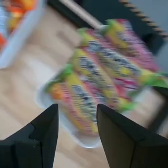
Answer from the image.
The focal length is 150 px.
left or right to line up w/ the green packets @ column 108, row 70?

right

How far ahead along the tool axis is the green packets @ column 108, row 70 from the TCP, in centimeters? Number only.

15.2

